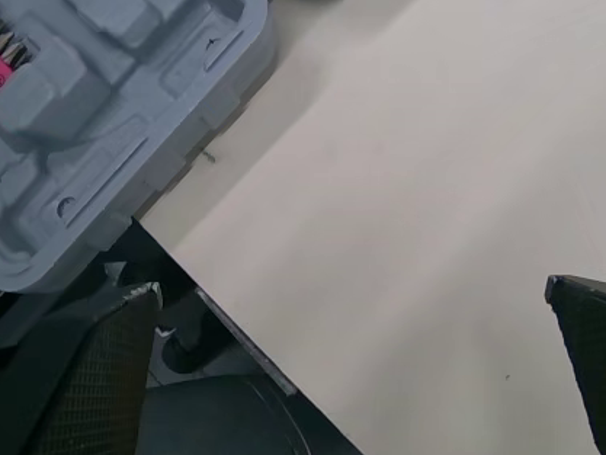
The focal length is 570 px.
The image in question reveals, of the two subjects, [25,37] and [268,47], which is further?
[25,37]

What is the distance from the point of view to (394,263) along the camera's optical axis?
163mm

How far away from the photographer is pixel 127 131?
0.18m

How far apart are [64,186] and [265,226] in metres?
0.07

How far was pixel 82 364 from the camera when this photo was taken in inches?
2.69

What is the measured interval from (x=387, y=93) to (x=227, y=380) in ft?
0.68

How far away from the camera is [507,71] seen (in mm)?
169

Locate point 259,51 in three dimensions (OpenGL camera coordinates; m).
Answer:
(-0.013, 0.052, -0.169)

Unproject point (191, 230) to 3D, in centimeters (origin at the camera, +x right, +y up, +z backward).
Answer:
(-3.5, -0.1, -17.7)

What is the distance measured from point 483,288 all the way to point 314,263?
4.8 centimetres

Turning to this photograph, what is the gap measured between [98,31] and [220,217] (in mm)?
76

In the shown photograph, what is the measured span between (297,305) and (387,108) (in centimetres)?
6.5

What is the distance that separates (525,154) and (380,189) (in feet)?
0.14

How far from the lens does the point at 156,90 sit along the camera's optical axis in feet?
0.61

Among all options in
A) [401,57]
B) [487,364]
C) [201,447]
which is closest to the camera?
[487,364]

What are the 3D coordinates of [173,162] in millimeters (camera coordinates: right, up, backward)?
(-39, 20, -173)

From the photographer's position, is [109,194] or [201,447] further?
[201,447]

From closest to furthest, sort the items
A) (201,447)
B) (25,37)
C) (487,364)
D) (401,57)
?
(487,364)
(401,57)
(25,37)
(201,447)

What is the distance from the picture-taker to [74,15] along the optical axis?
0.20 m

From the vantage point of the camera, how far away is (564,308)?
3.83 inches

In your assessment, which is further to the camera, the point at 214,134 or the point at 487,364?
the point at 214,134

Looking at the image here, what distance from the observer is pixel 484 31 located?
0.568 feet

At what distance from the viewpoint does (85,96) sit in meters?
0.18
